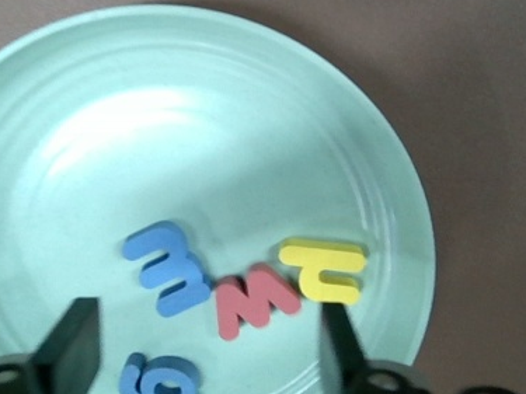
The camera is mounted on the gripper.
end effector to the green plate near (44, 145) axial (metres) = 0.053
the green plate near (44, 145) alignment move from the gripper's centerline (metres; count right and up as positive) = [-0.068, 0.054]
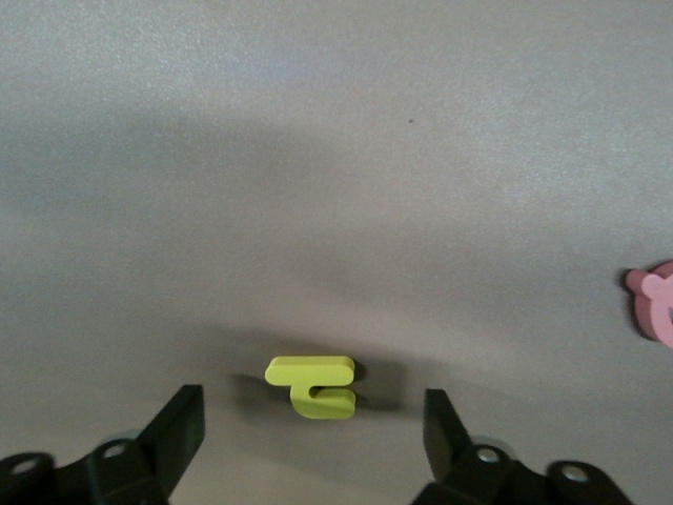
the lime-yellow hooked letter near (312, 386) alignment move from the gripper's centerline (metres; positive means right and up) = [0.000, 0.013]
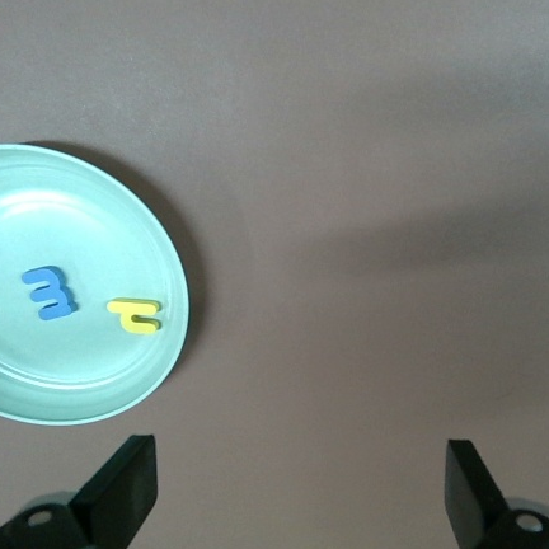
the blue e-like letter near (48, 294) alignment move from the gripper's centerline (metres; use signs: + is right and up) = [-0.188, 0.035]
